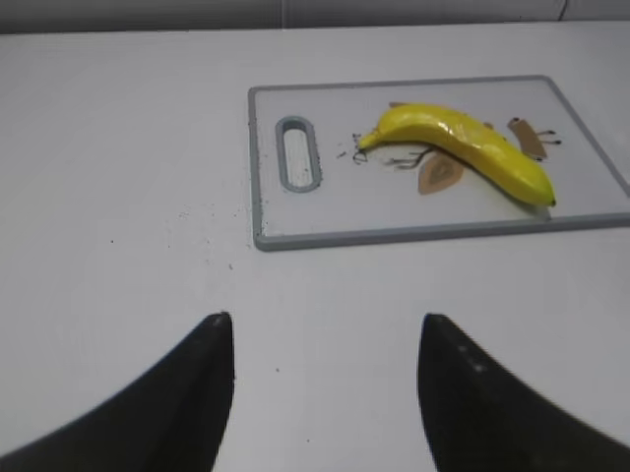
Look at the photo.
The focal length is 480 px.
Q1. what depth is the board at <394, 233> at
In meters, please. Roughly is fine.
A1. 0.43 m.

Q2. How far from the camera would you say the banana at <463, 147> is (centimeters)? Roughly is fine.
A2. 47 cm.

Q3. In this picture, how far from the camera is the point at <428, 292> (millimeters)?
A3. 396 mm.

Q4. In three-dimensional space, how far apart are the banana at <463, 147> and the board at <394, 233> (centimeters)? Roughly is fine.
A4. 12 cm.

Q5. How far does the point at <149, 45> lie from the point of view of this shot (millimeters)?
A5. 638 mm.

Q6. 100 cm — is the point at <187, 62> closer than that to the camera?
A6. Yes.

